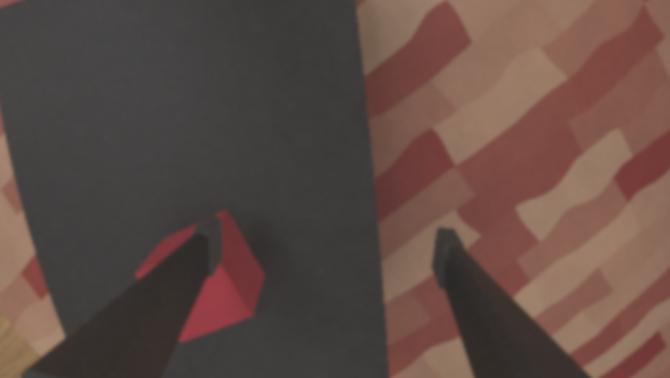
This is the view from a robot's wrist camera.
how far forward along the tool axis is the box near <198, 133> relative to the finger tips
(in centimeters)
about 3.8 cm
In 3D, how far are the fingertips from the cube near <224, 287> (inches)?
about 1.7 in
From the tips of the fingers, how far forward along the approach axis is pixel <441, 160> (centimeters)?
about 12.6 cm
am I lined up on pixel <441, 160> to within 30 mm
no
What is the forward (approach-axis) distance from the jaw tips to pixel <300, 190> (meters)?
about 0.038 m
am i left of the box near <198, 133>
no
